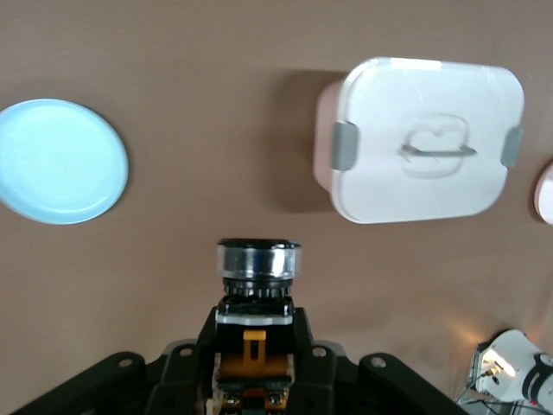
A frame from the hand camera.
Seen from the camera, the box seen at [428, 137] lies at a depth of 504 mm.
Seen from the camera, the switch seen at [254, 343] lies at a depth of 130 mm.
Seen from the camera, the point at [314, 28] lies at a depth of 556 mm.
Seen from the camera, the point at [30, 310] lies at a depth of 562 mm.
